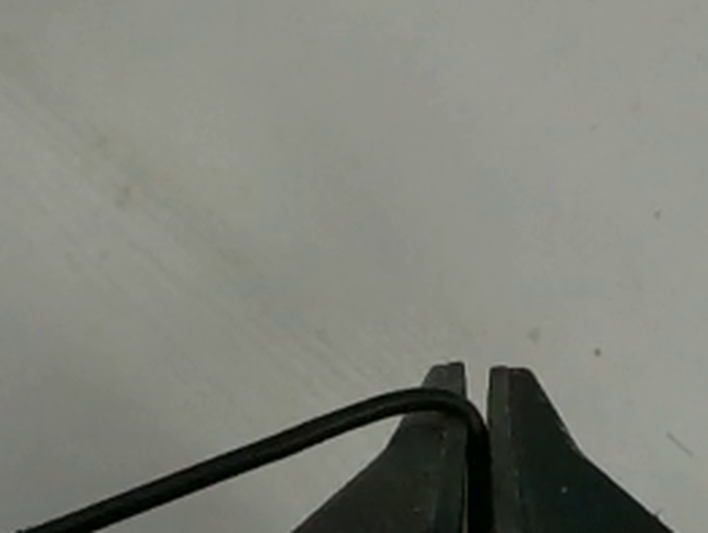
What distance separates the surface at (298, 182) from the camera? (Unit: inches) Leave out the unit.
14.4
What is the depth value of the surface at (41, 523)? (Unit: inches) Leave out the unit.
13.3
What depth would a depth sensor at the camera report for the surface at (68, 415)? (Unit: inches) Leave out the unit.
13.5
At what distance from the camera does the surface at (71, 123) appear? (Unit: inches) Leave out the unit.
14.4
